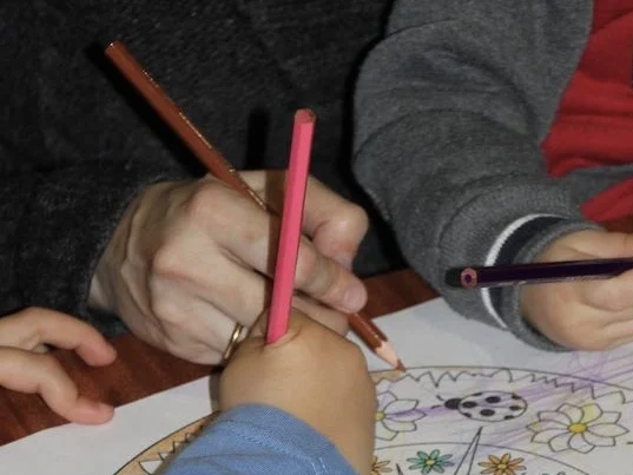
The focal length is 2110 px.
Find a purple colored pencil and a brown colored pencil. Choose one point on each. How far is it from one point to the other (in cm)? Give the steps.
Purple colored pencil: pixel (564, 270), depth ≈ 80.2 cm
Brown colored pencil: pixel (224, 172), depth ≈ 84.1 cm
Gap across the image ≈ 13.8 cm
Depth gap = 84.1 − 80.2 = 3.9 cm
Straight-line distance = √(gap across the image² + depth gap²) = √(13.8² + 3.9²) = 14.3 cm
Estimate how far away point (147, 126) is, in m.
1.032
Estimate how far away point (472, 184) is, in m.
0.879
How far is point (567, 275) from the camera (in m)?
0.802
